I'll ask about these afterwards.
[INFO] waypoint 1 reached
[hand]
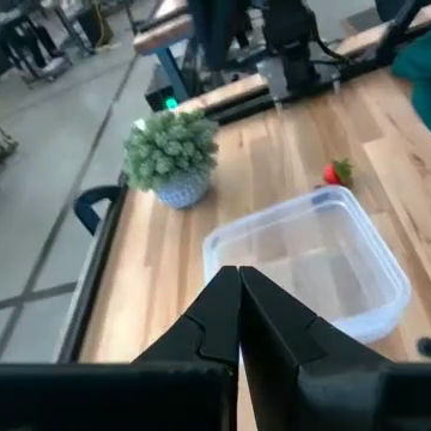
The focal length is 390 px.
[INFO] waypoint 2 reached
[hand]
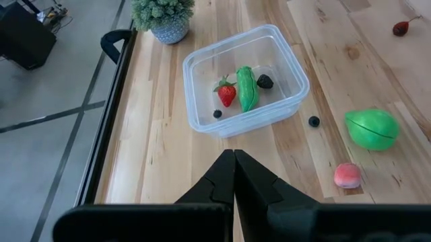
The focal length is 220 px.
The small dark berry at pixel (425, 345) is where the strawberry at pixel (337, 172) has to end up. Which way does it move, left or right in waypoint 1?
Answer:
right
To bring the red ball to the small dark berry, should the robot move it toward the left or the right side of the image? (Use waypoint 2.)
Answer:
left
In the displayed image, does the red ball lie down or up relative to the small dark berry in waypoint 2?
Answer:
down
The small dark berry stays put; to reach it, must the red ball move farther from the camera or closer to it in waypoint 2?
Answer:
farther
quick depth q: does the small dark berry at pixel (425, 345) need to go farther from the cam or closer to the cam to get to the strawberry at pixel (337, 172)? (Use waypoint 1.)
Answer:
farther
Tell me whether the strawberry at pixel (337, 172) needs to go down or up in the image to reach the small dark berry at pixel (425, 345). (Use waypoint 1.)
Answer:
down
